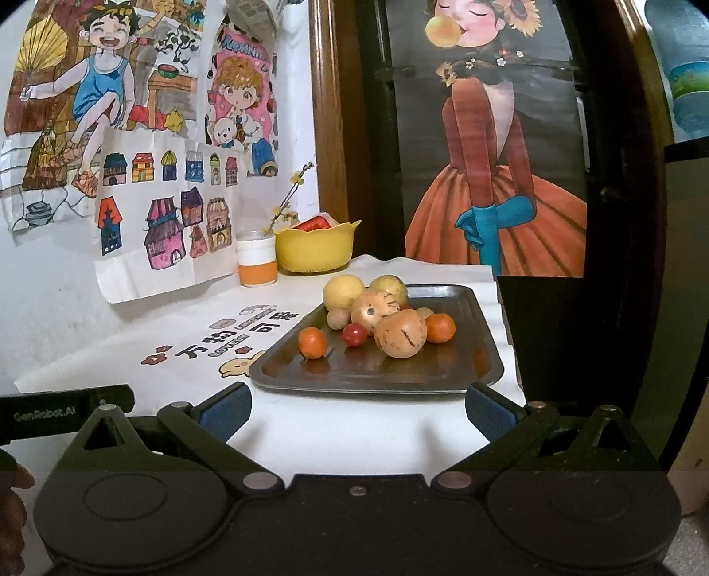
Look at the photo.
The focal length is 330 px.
Query: Guess how far the point at (348, 461) is from the lens. Give it in m. Just the number.
Result: 0.172
Query: Guess how far the point at (210, 365) is from the lens. Give it in m. Just the number.
Result: 0.297
Query: Guess how far the point at (464, 372) is from the lens. Give it in m. Just the number.
Result: 0.252
Query: Guess how far the point at (533, 464) is from the lens. Give it in m. Just the number.
Result: 0.056
Query: Guess how far the point at (459, 225) is from the lens. Give it in m. Just the number.
Result: 0.947
Query: Guess how far the point at (318, 370) is from the lens. Give it in m. Just the number.
Result: 0.285
Query: Taking 1.6 metres as the threshold, is the point at (365, 171) beyond it from the camera?
Result: no
Query: What distance separates the point at (210, 365) from the point at (459, 225), in m? Just the number.
Result: 0.844
